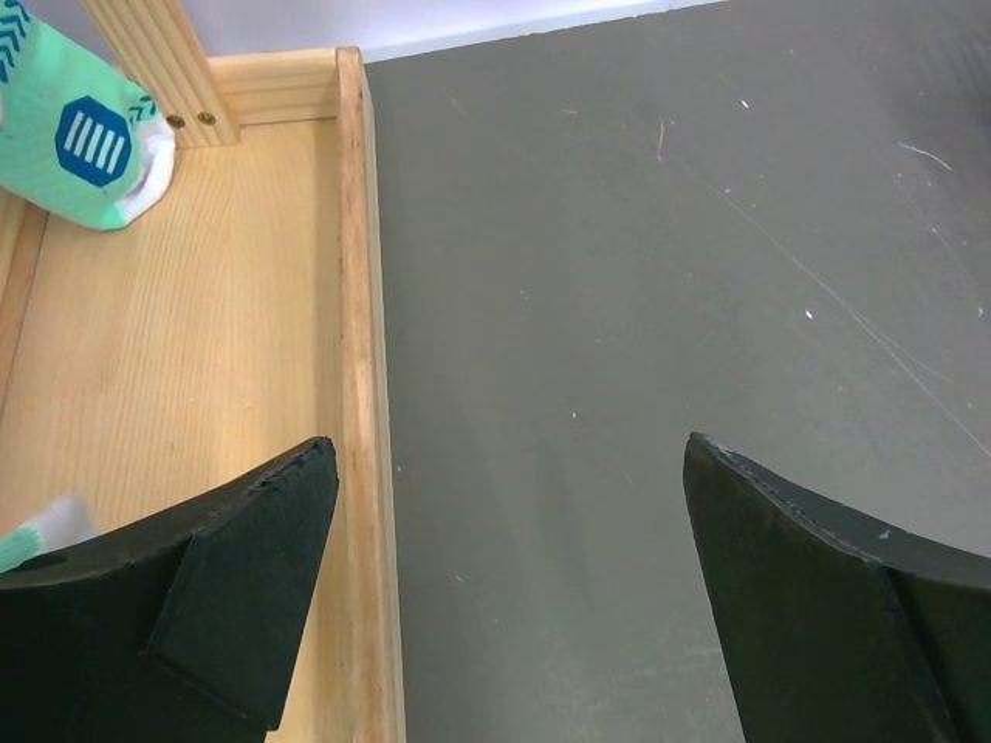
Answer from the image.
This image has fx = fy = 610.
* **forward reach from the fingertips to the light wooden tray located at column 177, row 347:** 16.5 cm
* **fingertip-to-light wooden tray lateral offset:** 20.2 cm to the left
